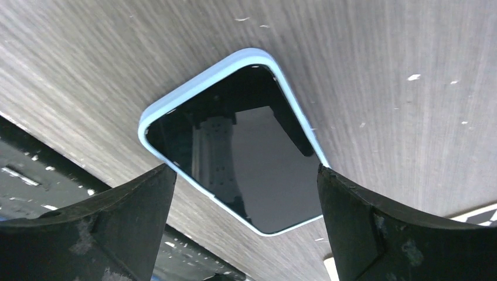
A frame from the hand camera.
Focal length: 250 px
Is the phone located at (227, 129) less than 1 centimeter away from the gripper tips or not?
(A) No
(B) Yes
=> A
